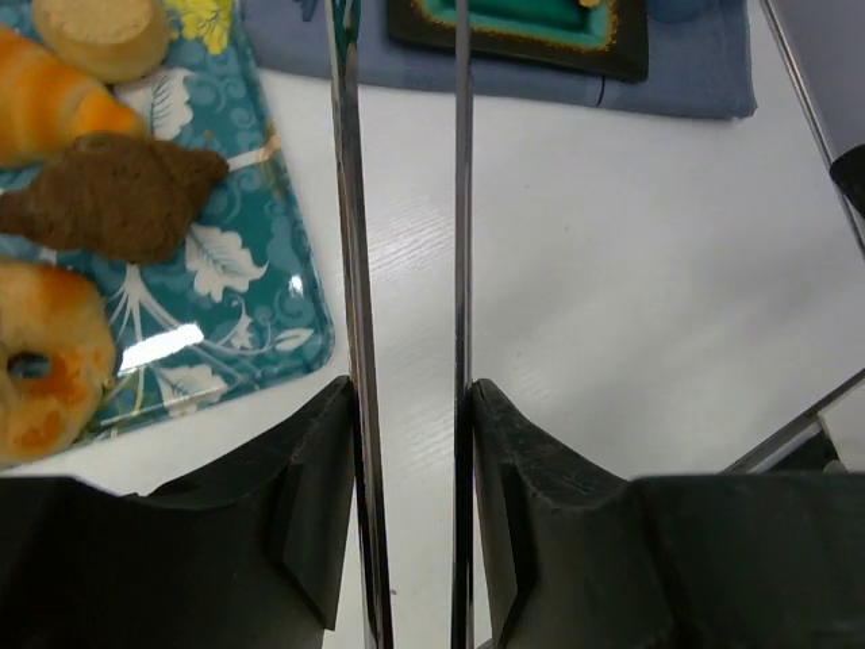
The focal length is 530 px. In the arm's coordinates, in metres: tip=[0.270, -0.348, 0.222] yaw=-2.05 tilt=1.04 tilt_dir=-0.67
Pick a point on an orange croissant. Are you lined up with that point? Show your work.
Orange croissant: at (52, 104)
Where the gripper would land if it went straight down: (331, 392)
Error right in the picture ≈ -0.154 m
Error up in the picture ≈ 0.151 m
Picture right, in the arm's axes = (cos(yaw), sin(yaw)) = (cos(-2.05), sin(-2.05)) = (-0.461, -0.887)
Picture up, in the arm's axes = (-sin(yaw), cos(yaw)) = (0.887, -0.461)
Move = error right × picture right + error up × picture up = -0.154 × (-0.461, -0.887) + 0.151 × (0.887, -0.461) = (0.205, 0.067) m
Goal = tip + move = (0.270, -0.348) + (0.205, 0.067) = (0.475, -0.281) m
Length of the move = √(0.205² + 0.067²) = 0.216 m
Lined up (within 0.02 m)? 0.216 ≥ 0.02, so no
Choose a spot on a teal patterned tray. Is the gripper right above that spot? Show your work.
Teal patterned tray: at (220, 323)
Where the gripper would land if it went straight down: (331, 392)
Error right in the picture ≈ -0.070 m
Error up in the picture ≈ 0.043 m
Picture right, in the arm's axes = (cos(yaw), sin(yaw)) = (cos(-2.05), sin(-2.05)) = (-0.461, -0.887)
Picture up, in the arm's axes = (-sin(yaw), cos(yaw)) = (0.887, -0.461)
Move = error right × picture right + error up × picture up = -0.070 × (-0.461, -0.887) + 0.043 × (0.887, -0.461) = (0.070, 0.042) m
Goal = tip + move = (0.270, -0.348) + (0.070, 0.042) = (0.340, -0.306) m
Length of the move = √(0.070² + 0.042²) = 0.082 m
Lined up (within 0.02 m)? 0.082 ≥ 0.02, so no
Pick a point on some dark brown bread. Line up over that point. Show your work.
Dark brown bread: at (122, 196)
Where the gripper would land if it went straight down: (331, 392)
Error right in the picture ≈ -0.115 m
Error up in the picture ≈ 0.099 m
Picture right, in the arm's axes = (cos(yaw), sin(yaw)) = (cos(-2.05), sin(-2.05)) = (-0.461, -0.887)
Picture up, in the arm's axes = (-sin(yaw), cos(yaw)) = (0.887, -0.461)
Move = error right × picture right + error up × picture up = -0.115 × (-0.461, -0.887) + 0.099 × (0.887, -0.461) = (0.141, 0.056) m
Goal = tip + move = (0.270, -0.348) + (0.141, 0.056) = (0.411, -0.292) m
Length of the move = √(0.141² + 0.056²) = 0.152 m
Lined up before the move (within 0.02 m)? 0.152 ≥ 0.02, so no
